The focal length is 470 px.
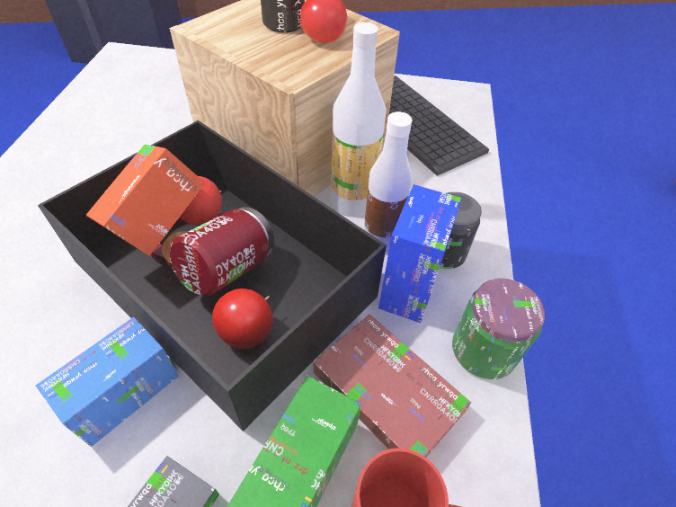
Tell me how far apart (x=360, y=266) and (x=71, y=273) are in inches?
17.38

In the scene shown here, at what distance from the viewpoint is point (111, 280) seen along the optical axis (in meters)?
0.557

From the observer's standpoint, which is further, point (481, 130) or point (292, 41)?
point (481, 130)

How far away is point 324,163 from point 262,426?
42.6 centimetres

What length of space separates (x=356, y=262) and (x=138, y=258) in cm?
33.4

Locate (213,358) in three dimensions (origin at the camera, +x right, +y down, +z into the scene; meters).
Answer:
(-0.163, 0.137, 0.615)

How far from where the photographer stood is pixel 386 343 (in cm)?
60.3

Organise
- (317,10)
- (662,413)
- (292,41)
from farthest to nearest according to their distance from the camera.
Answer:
(662,413)
(292,41)
(317,10)

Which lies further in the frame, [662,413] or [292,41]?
[662,413]

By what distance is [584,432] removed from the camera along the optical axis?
1.470 meters

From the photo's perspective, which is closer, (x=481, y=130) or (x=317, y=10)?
(x=317, y=10)

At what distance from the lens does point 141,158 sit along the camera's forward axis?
0.620 m

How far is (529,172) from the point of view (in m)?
2.251

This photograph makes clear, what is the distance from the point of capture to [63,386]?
509mm

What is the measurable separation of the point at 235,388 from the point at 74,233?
0.380 meters

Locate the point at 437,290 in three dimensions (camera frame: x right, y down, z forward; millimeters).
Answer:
(149, 56, 696)

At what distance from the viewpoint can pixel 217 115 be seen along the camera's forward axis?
0.788 metres

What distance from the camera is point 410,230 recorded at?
551mm

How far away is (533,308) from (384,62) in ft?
1.497

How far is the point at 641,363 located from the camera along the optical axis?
1.627 m

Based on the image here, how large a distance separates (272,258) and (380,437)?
310 millimetres

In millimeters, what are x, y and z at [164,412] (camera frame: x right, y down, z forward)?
(-211, 193, 572)

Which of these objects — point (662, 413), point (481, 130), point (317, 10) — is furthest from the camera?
point (662, 413)
